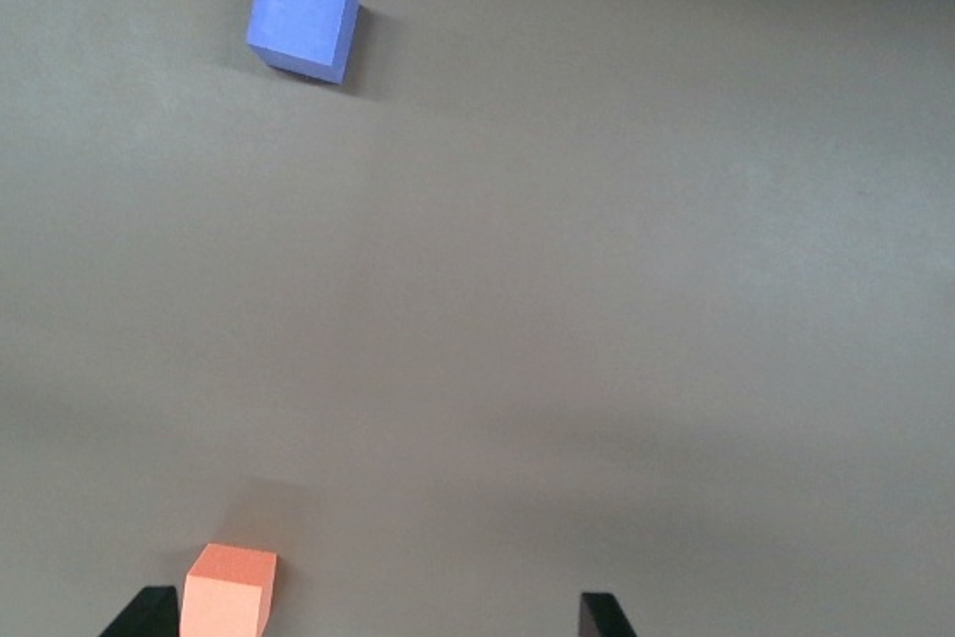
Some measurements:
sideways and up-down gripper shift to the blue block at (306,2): left by 7cm, up by 26cm
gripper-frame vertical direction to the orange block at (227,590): down
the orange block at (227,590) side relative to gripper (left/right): left
